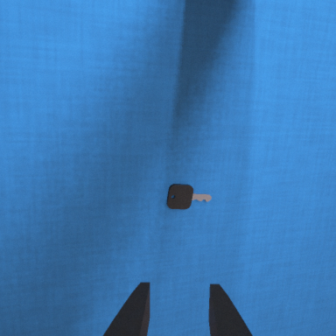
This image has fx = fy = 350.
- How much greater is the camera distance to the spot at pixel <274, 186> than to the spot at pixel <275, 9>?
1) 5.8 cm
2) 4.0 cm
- 1
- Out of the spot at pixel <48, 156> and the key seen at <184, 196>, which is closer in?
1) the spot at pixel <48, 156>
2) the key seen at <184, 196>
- 1
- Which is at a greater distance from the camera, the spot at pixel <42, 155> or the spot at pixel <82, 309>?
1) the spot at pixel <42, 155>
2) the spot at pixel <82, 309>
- 2
